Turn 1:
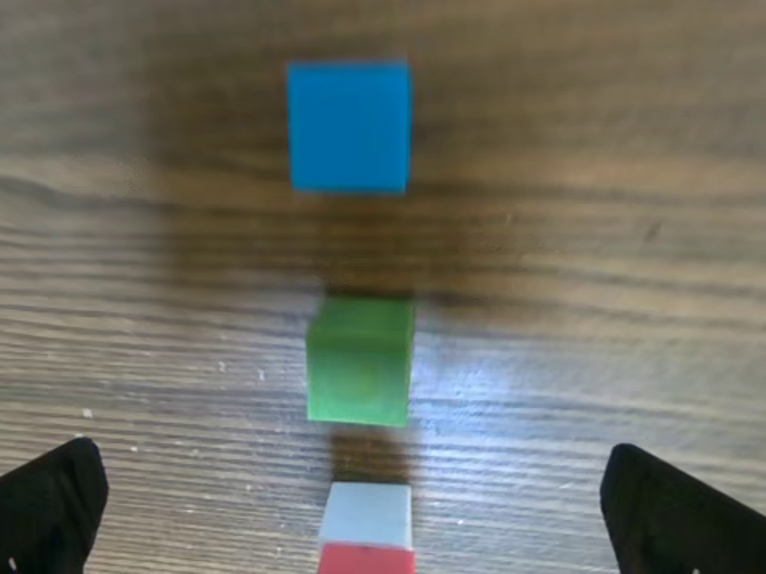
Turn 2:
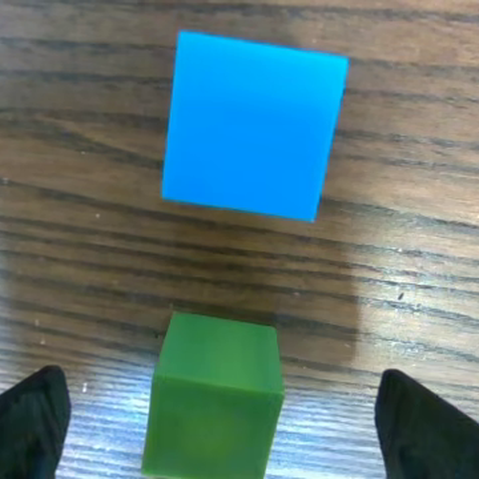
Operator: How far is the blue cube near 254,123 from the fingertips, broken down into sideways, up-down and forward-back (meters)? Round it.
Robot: 0.00 metres to the right, 0.06 metres up, 0.01 metres back
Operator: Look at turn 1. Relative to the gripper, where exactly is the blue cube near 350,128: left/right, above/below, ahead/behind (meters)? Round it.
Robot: 0.00 metres to the left, 0.05 metres up, 0.04 metres forward
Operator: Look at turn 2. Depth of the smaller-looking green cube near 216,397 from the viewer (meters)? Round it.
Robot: approximately 0.08 metres
